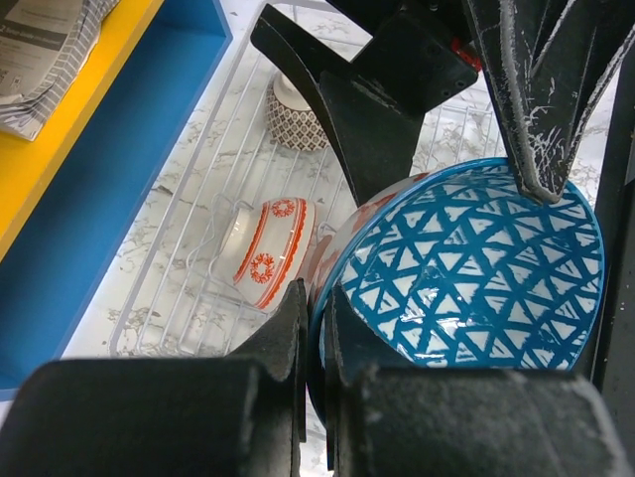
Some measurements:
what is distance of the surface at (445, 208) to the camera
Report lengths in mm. 162 millimetres
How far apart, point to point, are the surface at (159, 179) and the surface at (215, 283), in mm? 158 millimetres
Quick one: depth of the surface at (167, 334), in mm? 429 millimetres
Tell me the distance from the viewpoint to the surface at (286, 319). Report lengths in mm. 102 millimetres
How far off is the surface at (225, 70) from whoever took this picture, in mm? 532 millimetres
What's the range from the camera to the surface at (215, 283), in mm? 442 millimetres
